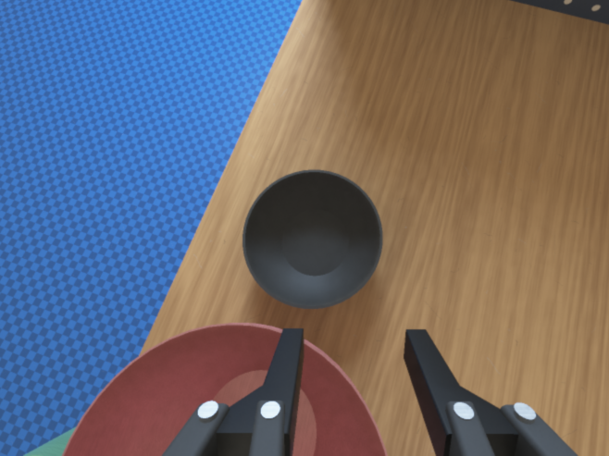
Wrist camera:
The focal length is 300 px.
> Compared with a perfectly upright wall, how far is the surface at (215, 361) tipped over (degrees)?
38 degrees.
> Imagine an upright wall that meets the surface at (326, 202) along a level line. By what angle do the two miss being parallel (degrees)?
53 degrees.
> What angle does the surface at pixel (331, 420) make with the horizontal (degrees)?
50 degrees.
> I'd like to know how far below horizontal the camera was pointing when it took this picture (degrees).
78 degrees.
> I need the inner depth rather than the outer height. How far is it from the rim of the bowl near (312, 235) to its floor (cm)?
4.8 cm.
